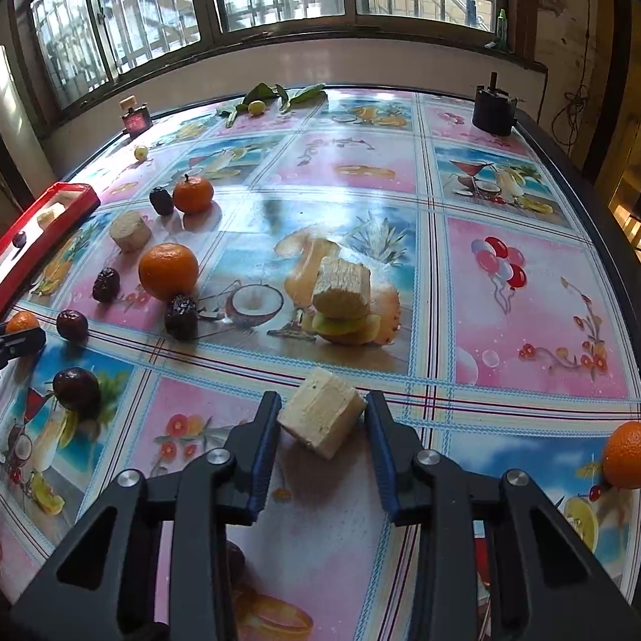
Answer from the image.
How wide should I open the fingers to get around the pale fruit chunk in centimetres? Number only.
2.5

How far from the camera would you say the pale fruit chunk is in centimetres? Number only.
9.9

